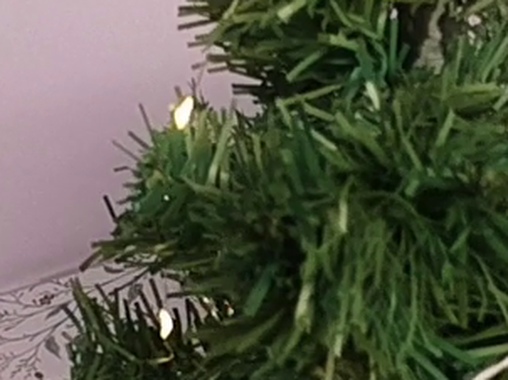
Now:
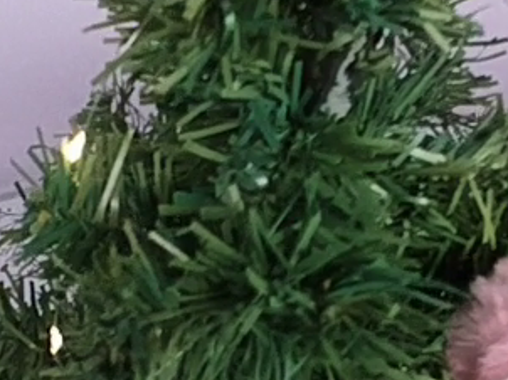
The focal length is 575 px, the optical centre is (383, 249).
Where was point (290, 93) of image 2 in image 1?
[388, 50]
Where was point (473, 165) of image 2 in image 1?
out of view
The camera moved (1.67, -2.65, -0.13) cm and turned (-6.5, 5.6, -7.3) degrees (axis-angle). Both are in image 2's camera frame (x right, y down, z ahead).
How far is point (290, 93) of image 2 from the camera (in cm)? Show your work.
Match in image 1: (388, 50)
Lens distortion: too large to triangulate
Depth ≈ 12.0 cm
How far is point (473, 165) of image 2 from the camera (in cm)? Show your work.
Match in image 1: out of view, so can't triangulate
Depth ≈ 15.0 cm
